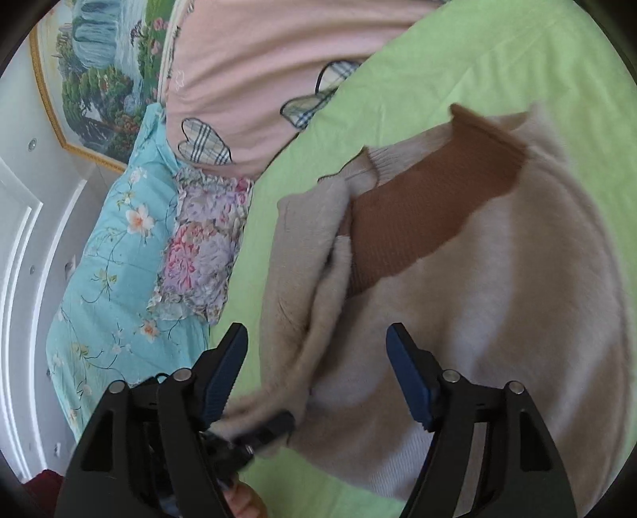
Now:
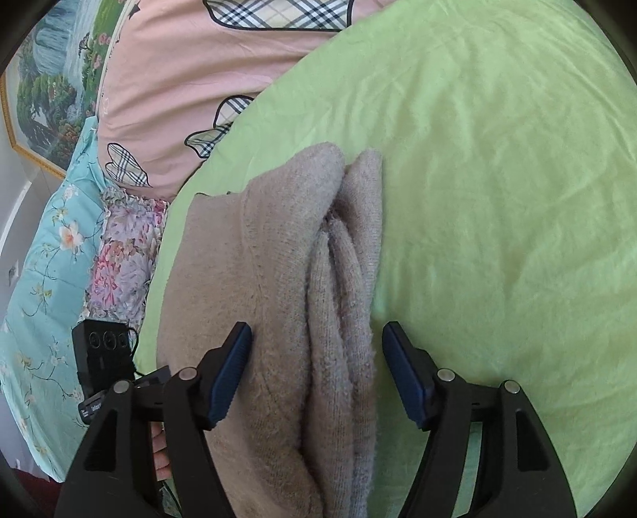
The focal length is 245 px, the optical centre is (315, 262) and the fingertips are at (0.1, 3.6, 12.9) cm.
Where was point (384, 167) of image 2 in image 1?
[556, 118]
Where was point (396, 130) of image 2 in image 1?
[551, 89]
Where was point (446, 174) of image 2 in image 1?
[607, 127]
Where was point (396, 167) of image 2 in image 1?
[564, 119]
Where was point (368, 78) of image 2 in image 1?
[502, 42]
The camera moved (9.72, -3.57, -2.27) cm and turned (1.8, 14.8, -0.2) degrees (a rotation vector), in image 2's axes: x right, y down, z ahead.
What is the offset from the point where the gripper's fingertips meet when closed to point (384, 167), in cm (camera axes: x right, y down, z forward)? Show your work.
Match in image 1: (556, 118)
Lens distortion: too large to triangulate
Depth by eye: about 15.1 cm
Right of the camera: about 4.6 cm
Down from the camera: about -6.3 cm
From the fingertips = (right, down, depth) - fingertips = (4.6, -6.3, 15.1) - (0.1, 3.6, 12.9) = (4.5, -9.9, 2.2) cm
Would the fingertips close on that exact spot? no
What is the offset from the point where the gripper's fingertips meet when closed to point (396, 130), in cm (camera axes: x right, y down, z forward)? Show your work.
Match in image 1: (551, 89)
Lens distortion: too large to triangulate
Depth by eye: about 14.8 cm
Right of the camera: about 5.7 cm
Down from the camera: about -9.3 cm
From the fingertips = (right, down, depth) - fingertips = (5.7, -9.3, 14.8) - (0.1, 3.6, 12.9) = (5.6, -12.9, 1.9) cm
Would the fingertips close on that exact spot? no
